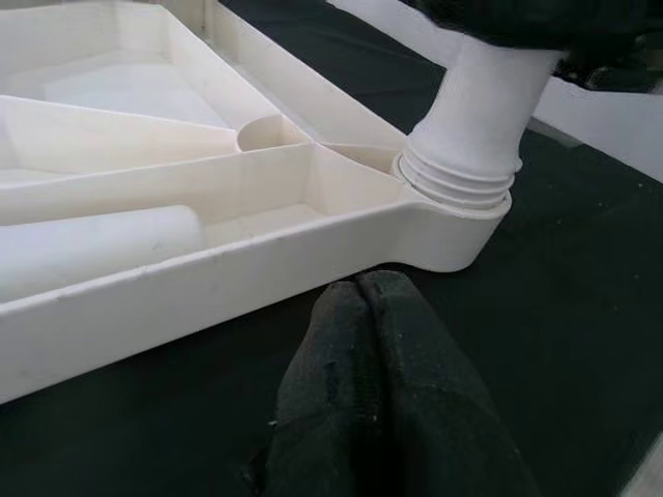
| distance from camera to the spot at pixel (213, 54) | 274 mm |
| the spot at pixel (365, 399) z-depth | 60 mm |
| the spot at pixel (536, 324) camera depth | 198 mm |
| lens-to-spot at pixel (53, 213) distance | 159 mm |
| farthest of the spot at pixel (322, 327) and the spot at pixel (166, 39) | the spot at pixel (166, 39) |
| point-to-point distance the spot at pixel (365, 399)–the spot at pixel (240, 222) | 164 mm |
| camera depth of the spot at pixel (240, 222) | 212 mm |
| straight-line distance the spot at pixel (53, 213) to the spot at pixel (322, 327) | 138 mm |
